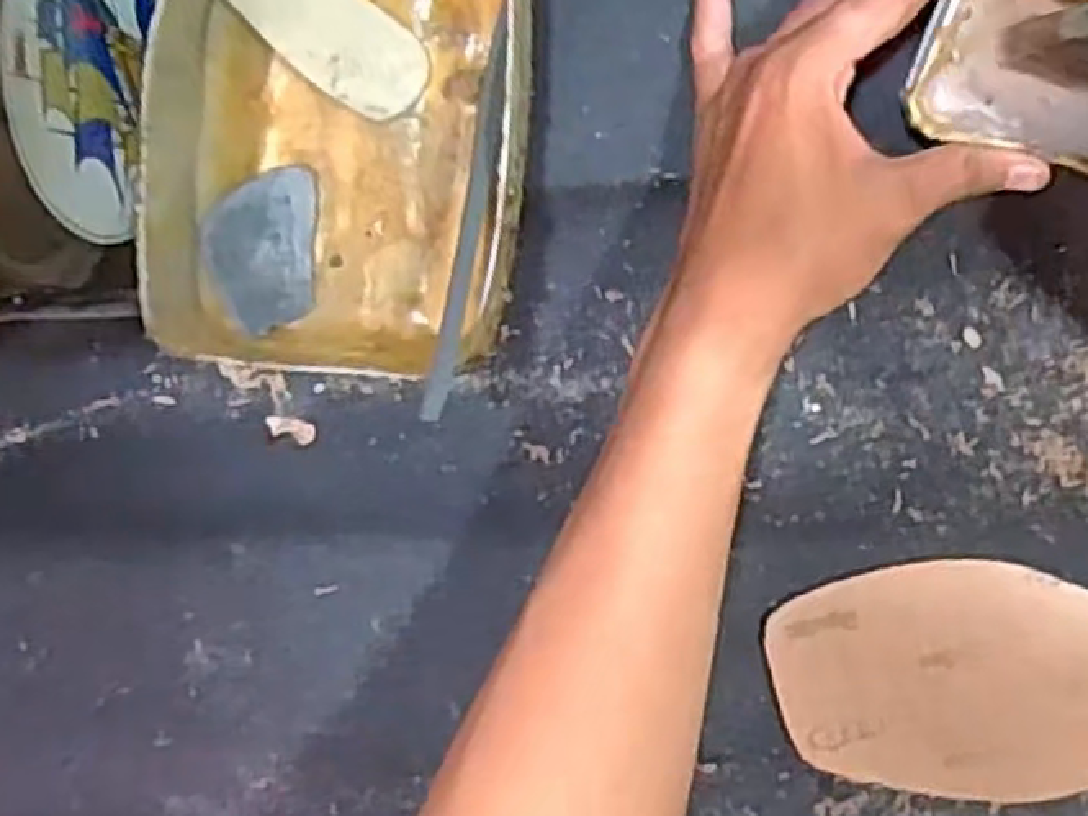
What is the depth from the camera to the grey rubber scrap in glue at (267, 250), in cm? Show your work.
Edge pixels: (260, 173), (260, 335)
Physical size across the view ≈ 6.2 cm
Apparent size = 335 - 173 = 162 px
Focal length ≈ 1190 px
Distance = focal length × physical size / apparent size = 1190 × 6.2 / 162 = 45.5 cm
